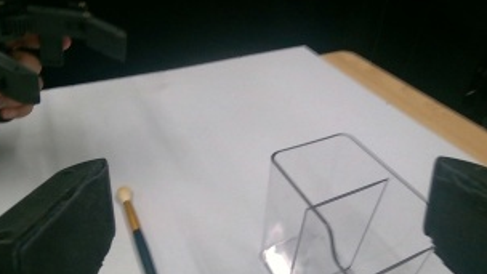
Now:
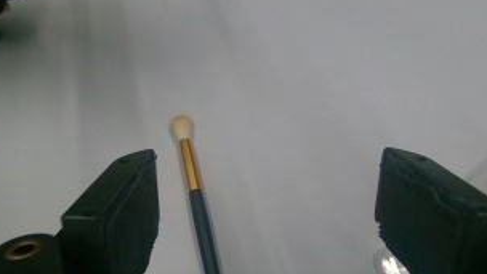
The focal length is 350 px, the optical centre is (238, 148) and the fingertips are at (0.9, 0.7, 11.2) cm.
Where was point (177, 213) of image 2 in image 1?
[123, 246]
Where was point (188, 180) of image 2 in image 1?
[131, 224]
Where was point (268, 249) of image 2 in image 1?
[190, 261]
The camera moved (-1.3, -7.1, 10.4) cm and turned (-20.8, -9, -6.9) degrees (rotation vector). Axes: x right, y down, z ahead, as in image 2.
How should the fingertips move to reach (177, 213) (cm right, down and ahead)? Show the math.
Match in image 1: (123, 246)
Lens distortion: small
Corrected for the turn = (123, 246) rotated by (20.8, 9, 6.9) degrees = (181, 105)
Shift in y = 105 - 213 = -108 px
Pixels from centre = 105 - 148 = -43 px
Depth = (focal length * move down - pixels from centre * move ahead) / shift = (350 * (-7.1) - (-43) * 10.4) / (-108) = (-2485 - (-447.2)) / (-108) = -2037.8 / (-108) = 18.9 cm
Right of the camera = (x - centre x) * depth / focal length = (177 - 238) * 18.9 / 350 = -3.3 cm
Down from the camera = (y - centre y) * depth / focal length = (213 - 148) * 18.9 / 350 = 3.5 cm
Offset = (right, down, depth) - fingertips = (-3.3, 3.5, 18.9) - (0.9, 0.7, 11.2) = (-4.2, 2.8, 7.7) cm
Between the fingers? no
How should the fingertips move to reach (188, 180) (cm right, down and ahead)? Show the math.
Match in image 1: (131, 224)
Lens distortion: small
Corrected for the turn = (131, 224) rotated by (20.8, 9, 6.9) degrees = (189, 85)
Shift in y = 85 - 180 = -95 px
Pixels from centre = 85 - 148 = -63 px
Depth = (focal length * move down - pixels from centre * move ahead) / shift = (350 * (-7.1) - (-63) * 10.4) / (-95) = (-2485 - (-655.2)) / (-95) = -1829.8 / (-95) = 19.3 cm
Right of the camera = (x - centre x) * depth / focal length = (188 - 238) * 19.3 / 350 = -2.8 cm
Down from the camera = (y - centre y) * depth / focal length = (180 - 148) * 19.3 / 350 = 1.8 cm
Offset = (right, down, depth) - fingertips = (-2.8, 1.8, 19.3) - (0.9, 0.7, 11.2) = (-3.7, 1.1, 8.1) cm
Between the fingers? no
